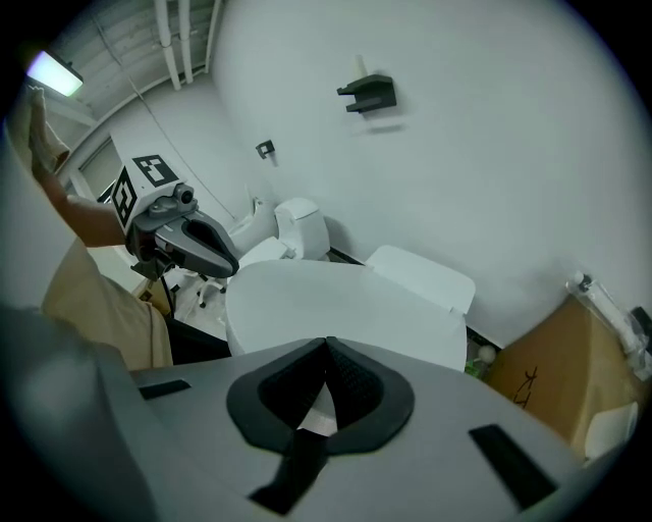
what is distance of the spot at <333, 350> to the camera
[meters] The camera is 0.093m from the spot at <333, 350>.
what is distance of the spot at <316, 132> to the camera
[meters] 0.673m from the camera.
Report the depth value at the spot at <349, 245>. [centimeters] Close to 115.7cm.
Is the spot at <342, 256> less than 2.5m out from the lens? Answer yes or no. Yes.
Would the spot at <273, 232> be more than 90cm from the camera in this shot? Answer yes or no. Yes.
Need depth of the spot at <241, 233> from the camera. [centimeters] 157.9cm, roughly.
